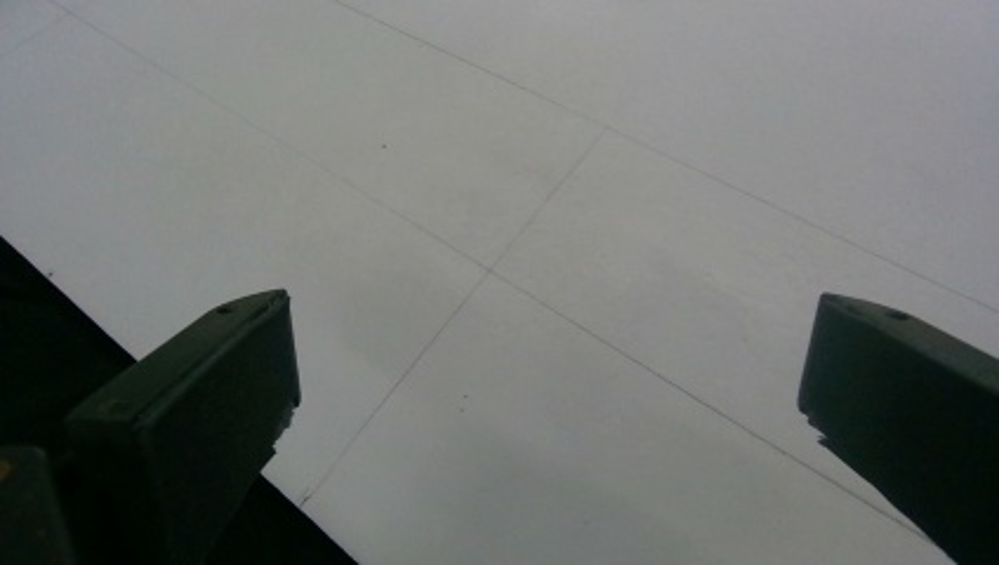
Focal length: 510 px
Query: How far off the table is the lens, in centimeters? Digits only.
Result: 18.7
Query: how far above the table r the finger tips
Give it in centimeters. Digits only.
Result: 8.3
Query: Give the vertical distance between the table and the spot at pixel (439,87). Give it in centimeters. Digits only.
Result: 0.0
